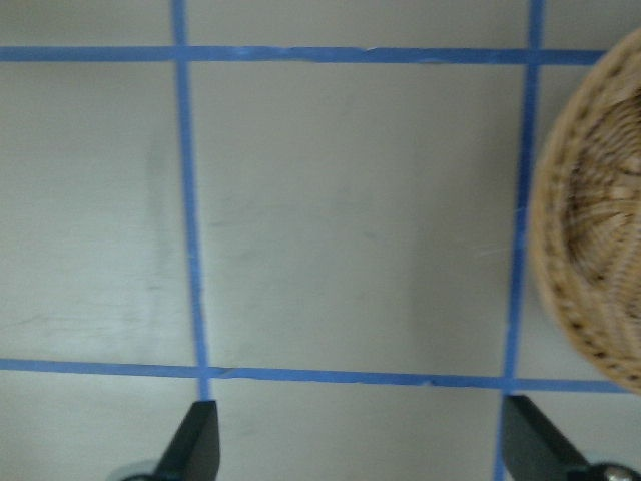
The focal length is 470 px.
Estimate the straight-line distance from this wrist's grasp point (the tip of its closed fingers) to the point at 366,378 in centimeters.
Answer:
21.0

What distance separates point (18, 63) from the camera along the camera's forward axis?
0.324 m

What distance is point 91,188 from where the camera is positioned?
341 mm

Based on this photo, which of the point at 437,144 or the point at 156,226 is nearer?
the point at 437,144

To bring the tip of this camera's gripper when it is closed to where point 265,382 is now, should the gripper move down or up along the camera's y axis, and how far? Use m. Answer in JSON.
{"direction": "down", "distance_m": 0.054}

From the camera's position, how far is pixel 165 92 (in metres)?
0.324

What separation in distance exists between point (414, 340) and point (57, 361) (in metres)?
0.284

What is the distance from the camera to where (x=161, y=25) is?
1.031 feet

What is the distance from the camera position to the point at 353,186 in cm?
33.1

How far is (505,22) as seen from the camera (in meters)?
0.303

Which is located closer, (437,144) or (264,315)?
(437,144)

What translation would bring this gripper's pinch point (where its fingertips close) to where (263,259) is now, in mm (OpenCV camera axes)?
(-55, -44, 186)

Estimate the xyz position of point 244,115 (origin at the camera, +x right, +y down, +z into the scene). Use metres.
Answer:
(-0.054, -0.087, 0.324)

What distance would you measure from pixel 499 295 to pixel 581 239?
0.067 meters

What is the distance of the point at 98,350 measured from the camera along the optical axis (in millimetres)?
369

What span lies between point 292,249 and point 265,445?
167 mm

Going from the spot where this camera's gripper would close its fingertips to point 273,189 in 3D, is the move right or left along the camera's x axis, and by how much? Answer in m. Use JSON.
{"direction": "left", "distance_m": 0.047}

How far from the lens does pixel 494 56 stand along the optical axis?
30.8 cm

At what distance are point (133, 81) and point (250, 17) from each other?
0.304 feet

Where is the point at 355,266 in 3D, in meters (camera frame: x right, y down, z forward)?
(0.024, 0.019, 0.344)

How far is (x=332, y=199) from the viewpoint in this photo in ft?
1.096

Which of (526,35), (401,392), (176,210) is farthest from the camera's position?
(401,392)

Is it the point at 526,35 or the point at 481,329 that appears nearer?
the point at 526,35

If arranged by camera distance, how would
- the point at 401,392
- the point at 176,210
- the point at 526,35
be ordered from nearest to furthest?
the point at 526,35
the point at 176,210
the point at 401,392

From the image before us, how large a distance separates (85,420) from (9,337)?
9.1 cm

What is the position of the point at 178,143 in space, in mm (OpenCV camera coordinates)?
(-102, -69, 331)

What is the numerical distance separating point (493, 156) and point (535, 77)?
0.057m
